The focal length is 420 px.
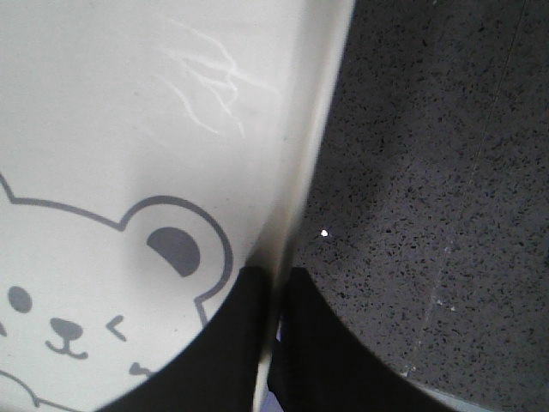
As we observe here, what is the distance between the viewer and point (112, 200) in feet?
0.425

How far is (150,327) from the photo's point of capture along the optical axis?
14.7cm

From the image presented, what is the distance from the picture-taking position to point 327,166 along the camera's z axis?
256mm

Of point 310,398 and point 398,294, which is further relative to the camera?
point 398,294

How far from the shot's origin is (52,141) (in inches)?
4.70

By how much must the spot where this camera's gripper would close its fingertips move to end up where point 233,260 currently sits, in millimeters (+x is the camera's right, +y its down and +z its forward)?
(-12, -9, 8)

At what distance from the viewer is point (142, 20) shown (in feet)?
0.341

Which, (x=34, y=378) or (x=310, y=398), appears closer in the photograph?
(x=310, y=398)

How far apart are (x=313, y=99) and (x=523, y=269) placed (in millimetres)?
197

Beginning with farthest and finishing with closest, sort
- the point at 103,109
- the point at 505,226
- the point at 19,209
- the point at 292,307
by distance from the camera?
the point at 505,226 > the point at 19,209 > the point at 103,109 > the point at 292,307

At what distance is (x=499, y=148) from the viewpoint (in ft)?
0.809

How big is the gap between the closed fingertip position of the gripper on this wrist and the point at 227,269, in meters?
0.017

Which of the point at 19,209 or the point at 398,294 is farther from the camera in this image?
the point at 398,294

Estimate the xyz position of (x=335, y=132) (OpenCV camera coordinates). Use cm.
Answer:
(3.7, -3.5, 25.6)

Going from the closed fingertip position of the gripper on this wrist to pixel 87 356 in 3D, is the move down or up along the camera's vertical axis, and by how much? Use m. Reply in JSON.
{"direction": "down", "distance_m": 0.030}

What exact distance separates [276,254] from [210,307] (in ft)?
0.120

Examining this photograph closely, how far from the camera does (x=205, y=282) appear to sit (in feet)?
0.438

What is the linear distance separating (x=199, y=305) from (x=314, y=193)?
133 millimetres

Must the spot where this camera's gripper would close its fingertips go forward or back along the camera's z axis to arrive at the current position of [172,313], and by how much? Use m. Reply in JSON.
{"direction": "forward", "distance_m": 0.022}

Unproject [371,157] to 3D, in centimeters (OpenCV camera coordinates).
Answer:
(5.8, -2.0, 25.5)

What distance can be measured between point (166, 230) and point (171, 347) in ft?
0.143

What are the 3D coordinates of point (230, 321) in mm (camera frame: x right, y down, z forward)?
(-9, 26, 86)

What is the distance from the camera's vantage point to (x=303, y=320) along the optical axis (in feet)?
0.287

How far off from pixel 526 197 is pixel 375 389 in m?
0.222

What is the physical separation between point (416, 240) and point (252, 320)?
0.608 ft

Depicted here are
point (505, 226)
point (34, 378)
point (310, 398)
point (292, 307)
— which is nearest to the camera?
point (310, 398)

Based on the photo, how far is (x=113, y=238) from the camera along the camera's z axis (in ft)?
0.451
